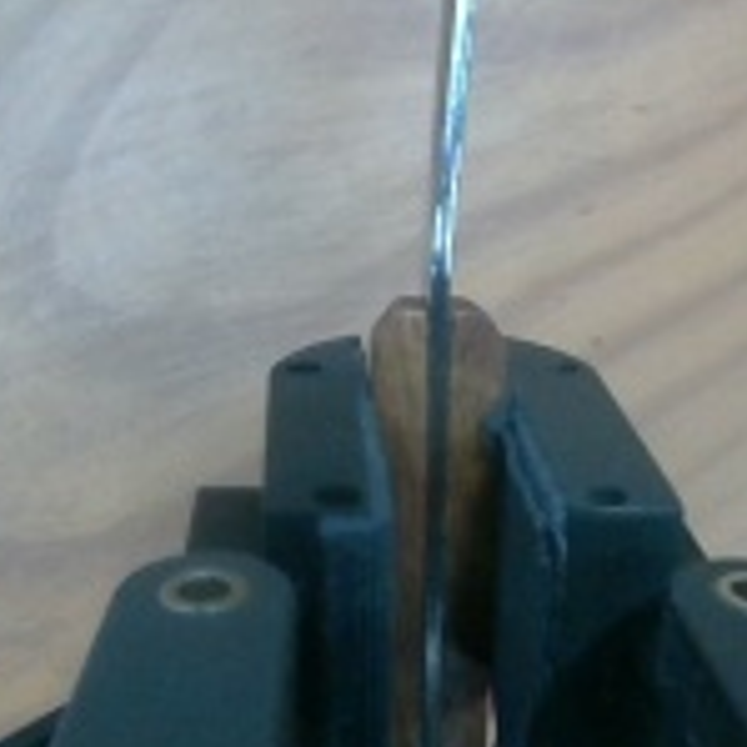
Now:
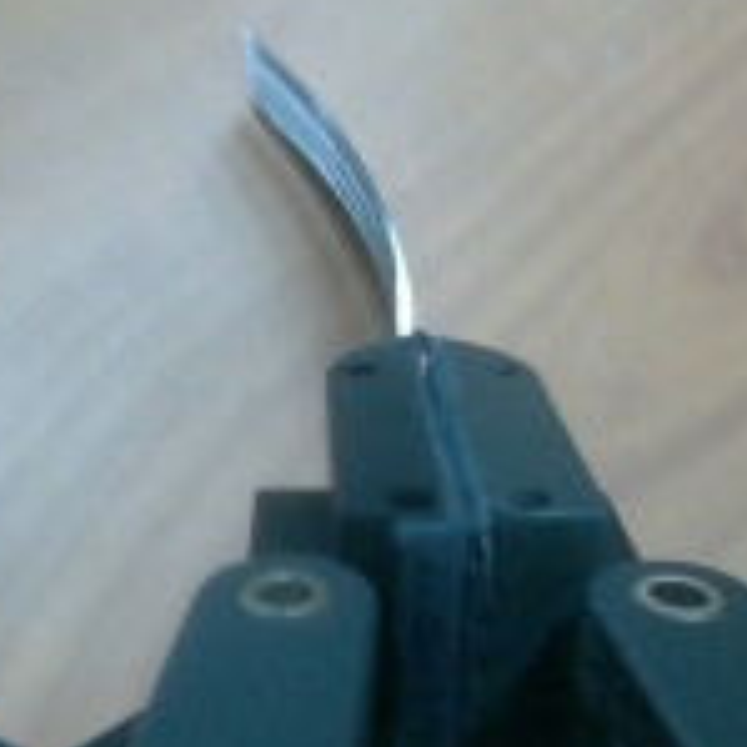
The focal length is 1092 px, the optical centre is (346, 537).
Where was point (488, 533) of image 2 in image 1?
moved
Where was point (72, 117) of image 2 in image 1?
out of view
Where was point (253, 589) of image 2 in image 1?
on the gripper
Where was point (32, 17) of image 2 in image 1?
out of view
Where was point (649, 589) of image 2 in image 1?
on the gripper
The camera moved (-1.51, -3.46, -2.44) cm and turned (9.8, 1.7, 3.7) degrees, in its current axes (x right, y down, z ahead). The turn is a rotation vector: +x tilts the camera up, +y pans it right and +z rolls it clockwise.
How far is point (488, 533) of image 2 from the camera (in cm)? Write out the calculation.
In image 1: it moved, so can't triangulate
Depth by eye: about 8.5 cm
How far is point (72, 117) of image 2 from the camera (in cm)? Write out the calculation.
In image 1: out of view, so can't triangulate
Depth by eye: about 16.0 cm
